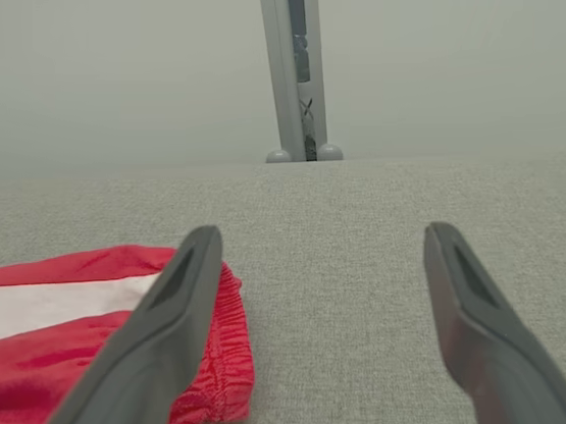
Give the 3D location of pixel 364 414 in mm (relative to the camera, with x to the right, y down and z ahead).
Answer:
(35, 86, 215)

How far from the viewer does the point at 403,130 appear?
2.393 ft

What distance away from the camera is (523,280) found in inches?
10.84

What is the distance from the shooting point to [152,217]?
37.4 centimetres

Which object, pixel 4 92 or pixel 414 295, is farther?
pixel 4 92

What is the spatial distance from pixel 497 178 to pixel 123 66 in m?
0.53

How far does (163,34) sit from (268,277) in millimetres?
494

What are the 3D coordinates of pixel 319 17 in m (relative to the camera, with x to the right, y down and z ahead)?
(0.048, -0.257, 0.654)

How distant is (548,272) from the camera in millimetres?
280

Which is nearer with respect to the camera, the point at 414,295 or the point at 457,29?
the point at 414,295

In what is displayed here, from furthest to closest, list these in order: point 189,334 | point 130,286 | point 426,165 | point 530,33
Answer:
point 530,33, point 426,165, point 130,286, point 189,334

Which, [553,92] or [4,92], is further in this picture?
[4,92]

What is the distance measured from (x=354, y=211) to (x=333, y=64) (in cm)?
39.0

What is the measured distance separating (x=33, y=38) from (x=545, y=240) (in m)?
0.68

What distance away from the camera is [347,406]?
0.22 m

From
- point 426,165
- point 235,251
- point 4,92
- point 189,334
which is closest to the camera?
point 189,334

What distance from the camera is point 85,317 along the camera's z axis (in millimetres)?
251

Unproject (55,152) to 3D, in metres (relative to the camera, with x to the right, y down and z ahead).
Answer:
(-0.346, -0.091, 0.787)

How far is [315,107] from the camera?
72.6 centimetres

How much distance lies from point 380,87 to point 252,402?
558mm

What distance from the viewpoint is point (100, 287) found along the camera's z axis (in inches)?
10.29

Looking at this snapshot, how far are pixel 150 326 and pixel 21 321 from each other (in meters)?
0.22

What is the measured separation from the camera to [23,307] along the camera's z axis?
267 mm
